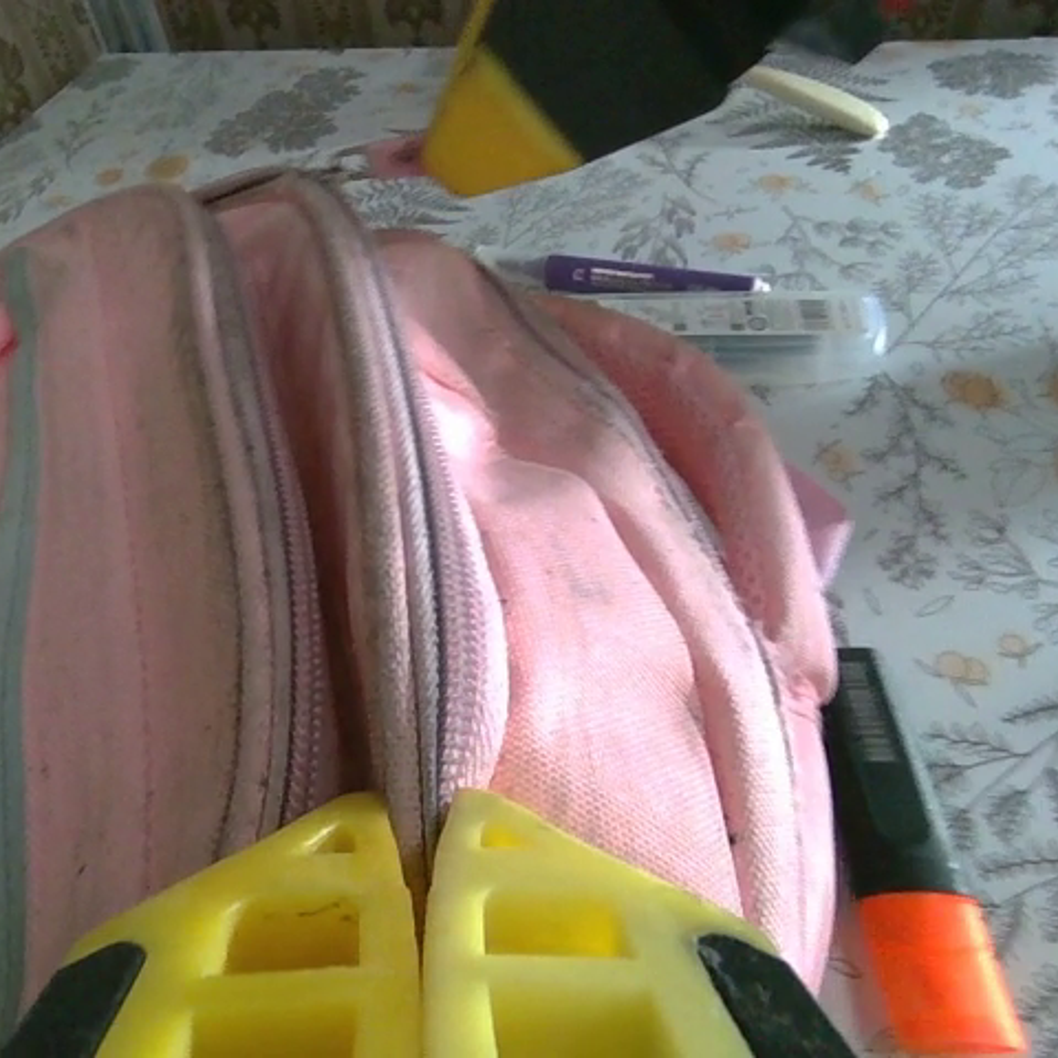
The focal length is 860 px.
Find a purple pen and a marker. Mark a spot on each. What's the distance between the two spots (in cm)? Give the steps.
Purple pen: at (629, 276), depth ≈ 38.5 cm
Marker: at (904, 871), depth ≈ 21.1 cm
Difference in the image plane ≈ 20.0 cm
Depth difference = 38.5 − 21.1 = 17.4 cm
Straight-line distance = √(difference in the image plane² + depth difference²) = √(20.0² + 17.4²) = 26.5 cm
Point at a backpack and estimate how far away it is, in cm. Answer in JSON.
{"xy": [133, 552], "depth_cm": 13.4}
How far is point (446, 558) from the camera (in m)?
0.100
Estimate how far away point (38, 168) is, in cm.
57.5
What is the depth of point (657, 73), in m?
0.181
